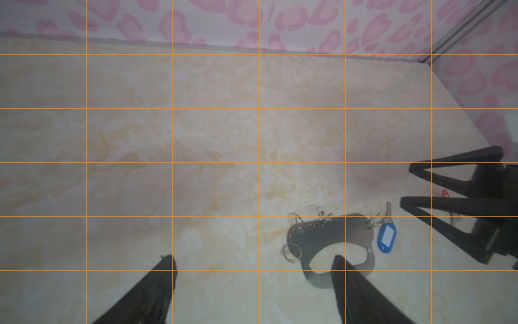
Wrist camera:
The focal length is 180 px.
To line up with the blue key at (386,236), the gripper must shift right.
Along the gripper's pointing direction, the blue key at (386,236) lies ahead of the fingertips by 147 mm.
